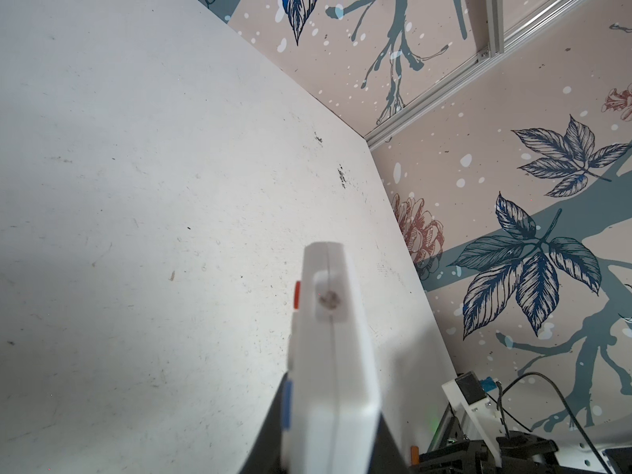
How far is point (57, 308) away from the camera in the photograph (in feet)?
0.53

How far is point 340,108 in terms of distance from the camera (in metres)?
0.77

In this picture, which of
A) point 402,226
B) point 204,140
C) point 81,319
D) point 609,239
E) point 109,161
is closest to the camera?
point 81,319

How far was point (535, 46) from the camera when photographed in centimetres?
66.3

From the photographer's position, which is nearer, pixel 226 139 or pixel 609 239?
pixel 226 139

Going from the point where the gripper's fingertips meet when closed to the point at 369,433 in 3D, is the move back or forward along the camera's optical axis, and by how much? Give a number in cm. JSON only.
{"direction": "back", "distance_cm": 4.9}

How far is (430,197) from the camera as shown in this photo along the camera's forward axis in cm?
80.0

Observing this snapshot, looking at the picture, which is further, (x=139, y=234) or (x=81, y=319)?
(x=139, y=234)

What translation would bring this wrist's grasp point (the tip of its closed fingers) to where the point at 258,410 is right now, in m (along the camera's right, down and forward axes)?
(-0.051, 0.091, 0.139)

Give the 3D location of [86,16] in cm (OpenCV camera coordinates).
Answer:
(-21.5, -19.4, 25.1)

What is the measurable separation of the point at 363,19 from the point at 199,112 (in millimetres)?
460

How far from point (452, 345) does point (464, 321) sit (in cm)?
7.2

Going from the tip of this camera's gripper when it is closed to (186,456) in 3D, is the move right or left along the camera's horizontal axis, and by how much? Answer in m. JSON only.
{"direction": "left", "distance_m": 0.088}

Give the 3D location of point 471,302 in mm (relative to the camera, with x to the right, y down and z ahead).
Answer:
(424, 165, 718)

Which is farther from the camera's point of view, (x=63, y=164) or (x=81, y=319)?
(x=63, y=164)

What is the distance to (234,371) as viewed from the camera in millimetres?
232

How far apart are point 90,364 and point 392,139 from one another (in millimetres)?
910

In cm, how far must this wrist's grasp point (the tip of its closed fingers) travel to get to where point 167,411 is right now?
14.8

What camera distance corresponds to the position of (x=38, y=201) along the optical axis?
0.570 feet

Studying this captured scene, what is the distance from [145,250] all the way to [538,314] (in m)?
0.80

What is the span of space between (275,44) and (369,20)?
21.5 centimetres

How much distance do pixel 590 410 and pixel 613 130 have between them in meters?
0.57

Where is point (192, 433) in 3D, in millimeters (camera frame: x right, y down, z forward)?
(-86, 128, 191)

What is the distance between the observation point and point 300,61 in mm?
606

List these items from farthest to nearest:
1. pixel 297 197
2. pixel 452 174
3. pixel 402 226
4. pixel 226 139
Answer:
pixel 402 226 > pixel 452 174 > pixel 297 197 > pixel 226 139

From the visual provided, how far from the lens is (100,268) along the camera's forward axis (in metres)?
0.19

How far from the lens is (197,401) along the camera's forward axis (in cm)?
20.0
